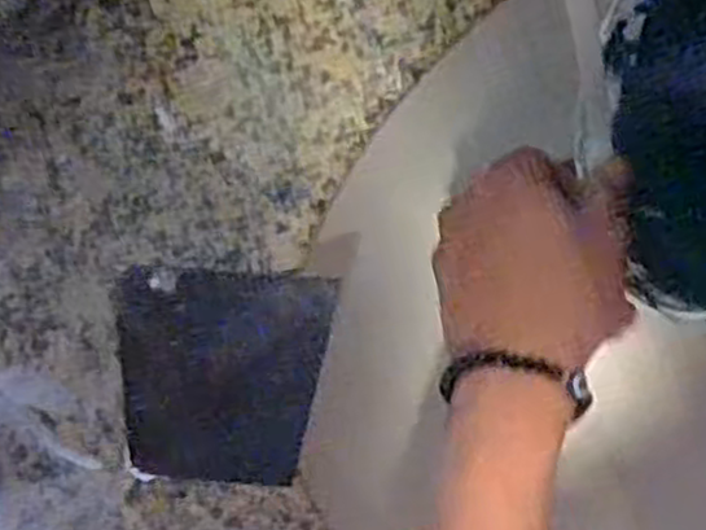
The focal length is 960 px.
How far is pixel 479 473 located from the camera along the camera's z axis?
338 mm

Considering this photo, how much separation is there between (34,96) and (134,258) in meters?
0.09

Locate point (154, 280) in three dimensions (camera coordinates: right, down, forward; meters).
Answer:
(-0.095, 0.008, 0.454)

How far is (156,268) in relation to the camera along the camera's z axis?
1.493 ft

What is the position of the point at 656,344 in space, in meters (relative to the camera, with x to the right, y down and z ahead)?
(0.163, 0.043, 0.525)

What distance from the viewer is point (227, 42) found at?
1.534 ft

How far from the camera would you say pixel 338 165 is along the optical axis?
455 mm

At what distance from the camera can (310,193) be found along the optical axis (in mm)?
453

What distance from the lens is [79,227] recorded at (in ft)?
1.51

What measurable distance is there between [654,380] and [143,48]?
31.7cm

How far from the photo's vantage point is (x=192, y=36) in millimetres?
470

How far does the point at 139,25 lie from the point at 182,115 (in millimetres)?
50

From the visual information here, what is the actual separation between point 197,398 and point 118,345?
4.7 cm

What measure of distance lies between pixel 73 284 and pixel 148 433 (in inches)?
3.19

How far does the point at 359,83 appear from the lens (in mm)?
459

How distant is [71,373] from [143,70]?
151 millimetres

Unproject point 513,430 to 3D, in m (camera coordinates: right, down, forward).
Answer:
(0.057, 0.059, 0.343)

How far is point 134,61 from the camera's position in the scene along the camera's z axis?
471 millimetres
